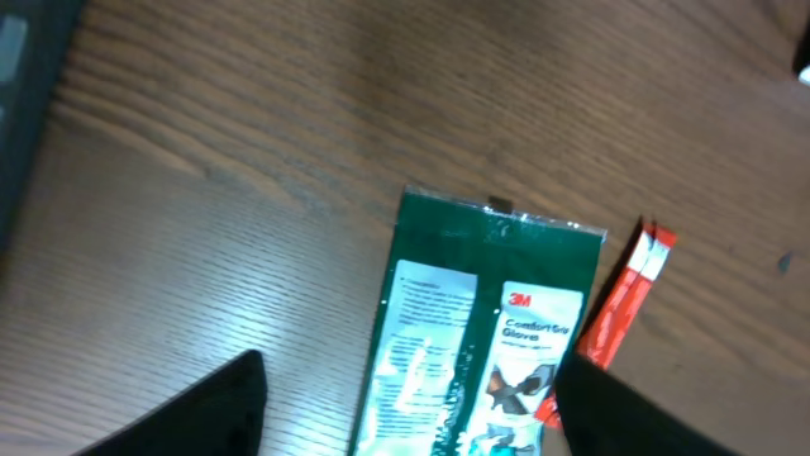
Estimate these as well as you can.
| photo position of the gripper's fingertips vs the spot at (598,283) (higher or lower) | Lower. |
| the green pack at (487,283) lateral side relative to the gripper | Right. |
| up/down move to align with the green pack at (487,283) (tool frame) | Down by 3 in. |
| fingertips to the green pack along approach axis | 6 in. |
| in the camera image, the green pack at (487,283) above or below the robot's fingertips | Above. |
